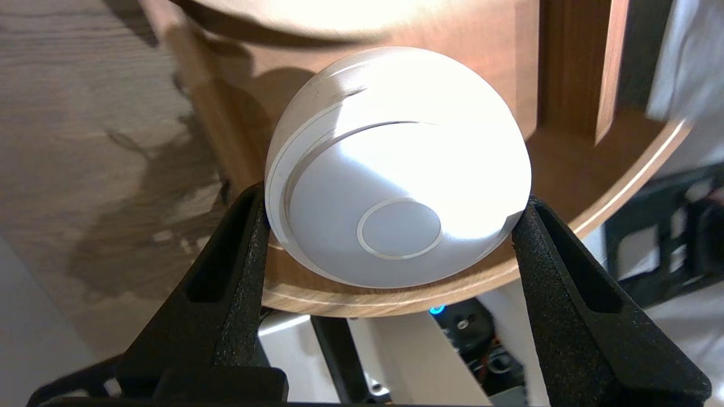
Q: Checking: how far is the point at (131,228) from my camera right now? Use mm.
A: Its depth is about 843 mm.
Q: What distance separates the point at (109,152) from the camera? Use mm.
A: That's 766 mm.
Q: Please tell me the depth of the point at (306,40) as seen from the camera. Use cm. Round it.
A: Approximately 25 cm.
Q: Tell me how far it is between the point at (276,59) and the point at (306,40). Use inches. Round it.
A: About 1 in, straight-line.
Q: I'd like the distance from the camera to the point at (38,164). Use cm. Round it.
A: 75 cm or so.
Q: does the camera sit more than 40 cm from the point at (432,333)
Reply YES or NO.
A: NO
